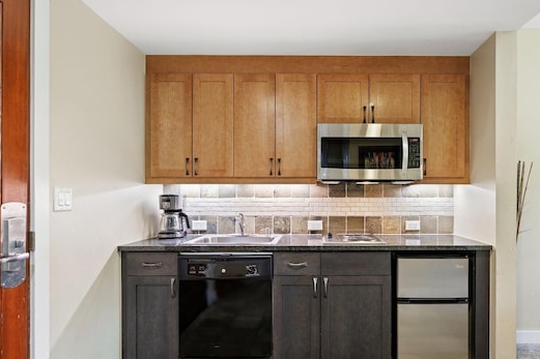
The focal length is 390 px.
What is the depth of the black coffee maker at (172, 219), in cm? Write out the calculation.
Endpoints: (174, 194), (174, 238)
Real size ≈ 34.8 cm
Apparent size = 238 − 194 = 44 px
Distance from the camera = focal length × real size ÷ apparent size = 390 × 34.8 ÷ 44 = 308.5 cm
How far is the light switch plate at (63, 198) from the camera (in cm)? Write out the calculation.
Endpoints: (63, 187), (63, 211)
Real size ≈ 12.2 cm
Apparent size = 211 − 187 = 24 px
Distance from the camera = focal length × real size ÷ apparent size = 390 × 12.2 ÷ 24 = 198.2 cm
